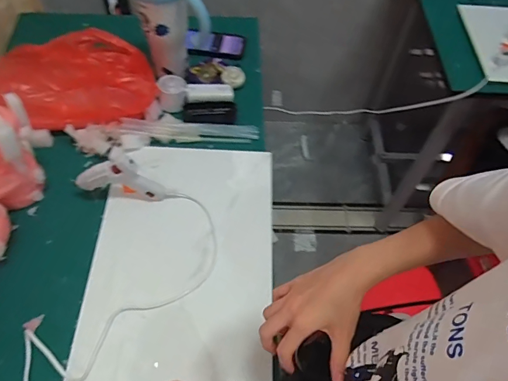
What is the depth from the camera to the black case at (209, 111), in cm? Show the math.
Edge pixels: (181, 112), (237, 113)
Actual size across the line of sight ~ 11.6 cm
Apparent size = sqrt((237 - 181)**2 + (113 - 112)**2) = 56 px
Focal length ~ 380 px
Depth = focal length * actual size / apparent size = 380 * 11.6 / 56 = 78.7 cm
